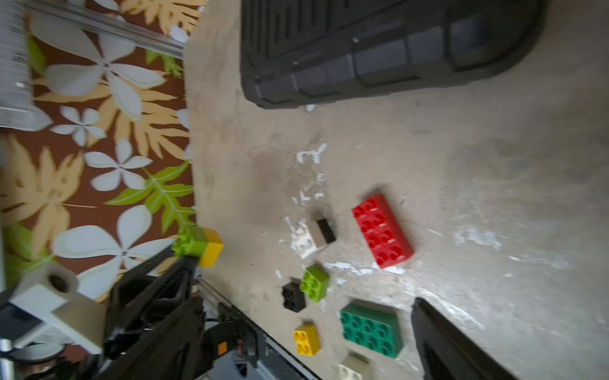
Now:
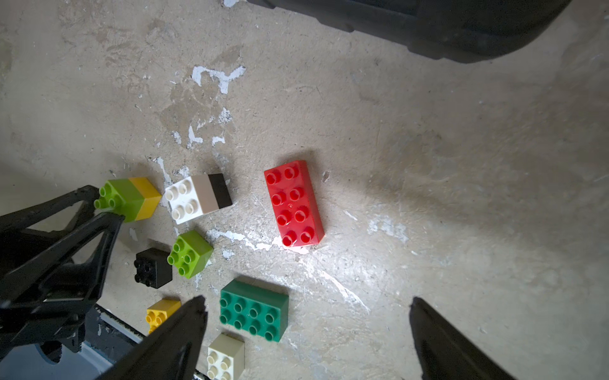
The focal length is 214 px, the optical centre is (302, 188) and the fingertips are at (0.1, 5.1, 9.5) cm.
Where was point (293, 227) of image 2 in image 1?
[382, 249]
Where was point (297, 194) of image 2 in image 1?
[378, 221]
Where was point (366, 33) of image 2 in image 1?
[400, 91]
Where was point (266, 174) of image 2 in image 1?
[353, 211]
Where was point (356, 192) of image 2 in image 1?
[433, 209]
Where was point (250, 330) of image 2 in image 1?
[368, 346]
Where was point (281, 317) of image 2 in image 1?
[393, 333]
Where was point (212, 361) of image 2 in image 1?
[344, 376]
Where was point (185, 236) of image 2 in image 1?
[309, 268]
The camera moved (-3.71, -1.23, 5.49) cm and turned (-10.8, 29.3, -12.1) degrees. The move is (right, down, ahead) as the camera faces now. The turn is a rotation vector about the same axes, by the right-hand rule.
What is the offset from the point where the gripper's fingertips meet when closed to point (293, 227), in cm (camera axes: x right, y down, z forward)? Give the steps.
Match in image 1: (382, 249)
Lens distortion: small
Without the rotation = (382, 249) rotated by (10.8, -29.3, 12.1) degrees = (259, 208)
Parallax in x = 259 - 293 = -34 px
Pixels from centre = 259 - 302 = -43 px
Depth = (focal length * move right - pixels from centre * move ahead) / parallax = (214 * (-3.71) - (-43) * 5.49) / (-34) = (-793.94 - (-236.07)) / (-34) = -557.87 / (-34) = 16.4 cm
Right of the camera ≈ -0.7 cm
Down from the camera ≈ 2.8 cm
From the fingertips = (right, down, depth) - fingertips = (-0.7, 2.8, 16.4) - (0.1, 5.1, 9.5) = (-0.8, -2.3, 6.9) cm
Would the fingertips close on that exact spot? no
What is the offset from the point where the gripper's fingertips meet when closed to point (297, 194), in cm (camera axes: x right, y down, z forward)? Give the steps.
Match in image 1: (378, 221)
Lens distortion: small
Without the rotation = (378, 221) rotated by (10.8, -29.3, 12.1) degrees = (262, 182)
Parallax in x = 262 - 297 = -35 px
Pixels from centre = 262 - 302 = -40 px
Depth = (focal length * move right - pixels from centre * move ahead) / parallax = (214 * (-3.71) - (-40) * 5.49) / (-35) = (-793.94 - (-219.6)) / (-35) = -574.34 / (-35) = 16.4 cm
Right of the camera = (x - centre x) * depth / focal length = (297 - 302) * 16.4 / 214 = -0.4 cm
Down from the camera = (y - centre y) * depth / focal length = (194 - 188) * 16.4 / 214 = 0.5 cm
From the fingertips = (right, down, depth) - fingertips = (-0.4, 0.5, 16.4) - (0.1, 5.1, 9.5) = (-0.5, -4.6, 6.9) cm
Would the fingertips close on that exact spot? no
